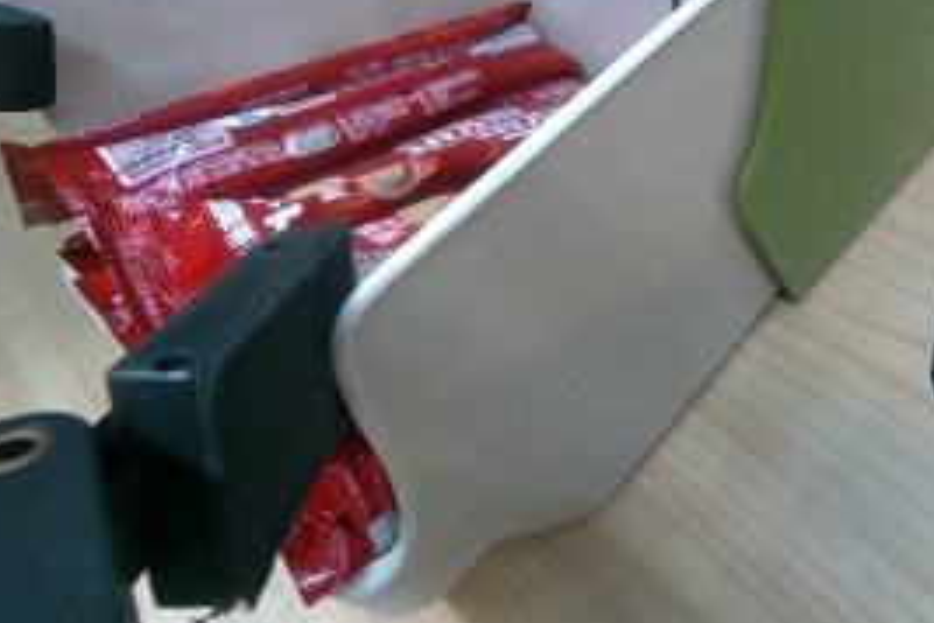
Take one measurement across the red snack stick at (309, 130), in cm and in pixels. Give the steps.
Actual span ≈ 13.2 cm
Edge pixels: (64, 197), (570, 61)
Span in the image = √((570 − 64)² + (197 − 61)²) = 524 px
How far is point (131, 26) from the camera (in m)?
0.176
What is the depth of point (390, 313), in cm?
8.4
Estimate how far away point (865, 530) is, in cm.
16.9
